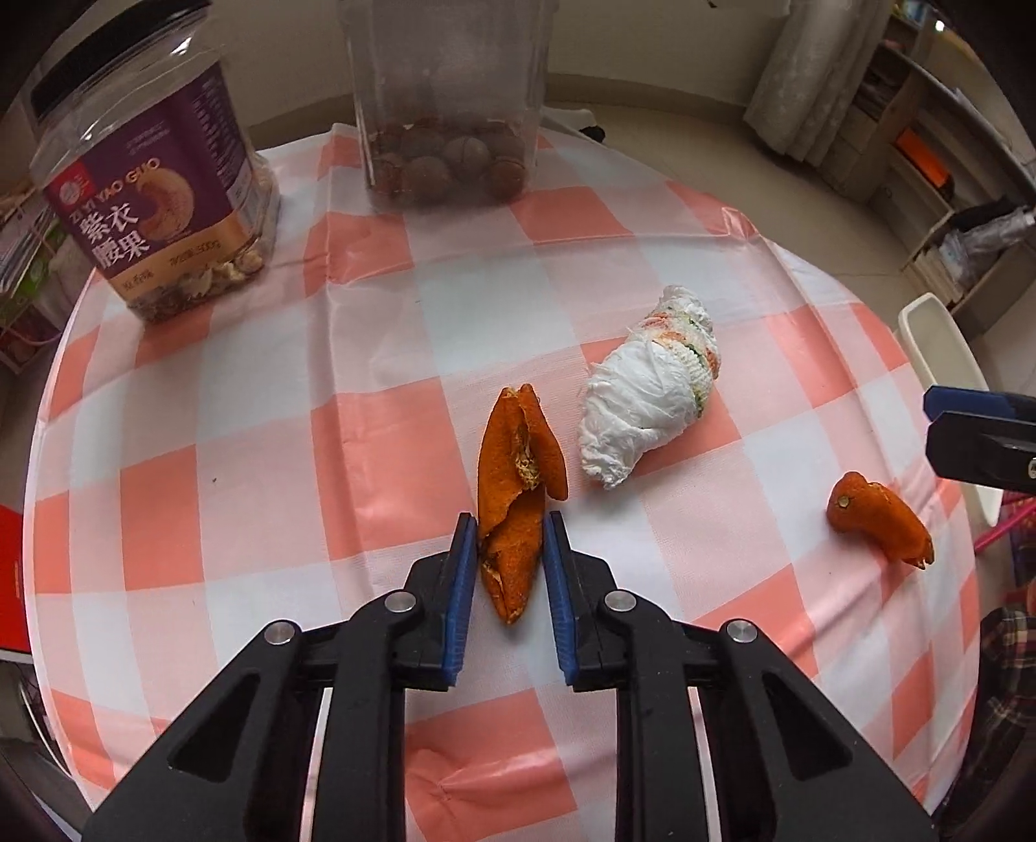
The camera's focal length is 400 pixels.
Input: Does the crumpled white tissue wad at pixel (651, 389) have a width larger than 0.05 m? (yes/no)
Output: no
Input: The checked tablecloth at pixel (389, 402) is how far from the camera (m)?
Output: roughly 0.138 m
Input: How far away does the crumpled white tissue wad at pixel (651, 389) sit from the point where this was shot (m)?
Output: roughly 0.120 m
